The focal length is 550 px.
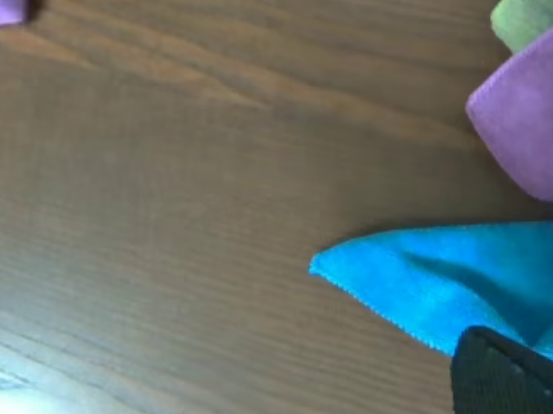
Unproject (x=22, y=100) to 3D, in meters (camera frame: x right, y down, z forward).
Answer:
(-0.150, -0.063, 0.304)

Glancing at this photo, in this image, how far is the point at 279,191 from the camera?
0.304 meters

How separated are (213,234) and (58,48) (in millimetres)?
148

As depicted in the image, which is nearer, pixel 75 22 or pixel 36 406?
pixel 36 406

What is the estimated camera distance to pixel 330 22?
12.81 inches

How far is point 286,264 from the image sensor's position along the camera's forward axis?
0.974 feet

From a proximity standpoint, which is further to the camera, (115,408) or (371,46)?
(371,46)

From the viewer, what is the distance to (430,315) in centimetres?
26.9

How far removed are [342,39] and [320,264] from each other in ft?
0.434

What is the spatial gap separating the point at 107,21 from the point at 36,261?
150 mm

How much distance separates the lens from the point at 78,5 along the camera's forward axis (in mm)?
317

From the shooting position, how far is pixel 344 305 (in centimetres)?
29.5

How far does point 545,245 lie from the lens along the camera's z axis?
29.4 cm

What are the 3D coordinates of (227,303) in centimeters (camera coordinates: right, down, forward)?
(-2.6, 5.0, 29.1)

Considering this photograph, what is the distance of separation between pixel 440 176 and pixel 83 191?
194 millimetres

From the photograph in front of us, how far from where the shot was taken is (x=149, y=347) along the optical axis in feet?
0.929

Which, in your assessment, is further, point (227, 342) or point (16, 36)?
point (16, 36)

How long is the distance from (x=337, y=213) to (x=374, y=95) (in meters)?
0.071

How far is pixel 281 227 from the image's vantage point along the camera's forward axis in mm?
300

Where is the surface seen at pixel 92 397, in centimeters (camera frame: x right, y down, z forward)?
(-9.5, 9.9, 27.6)
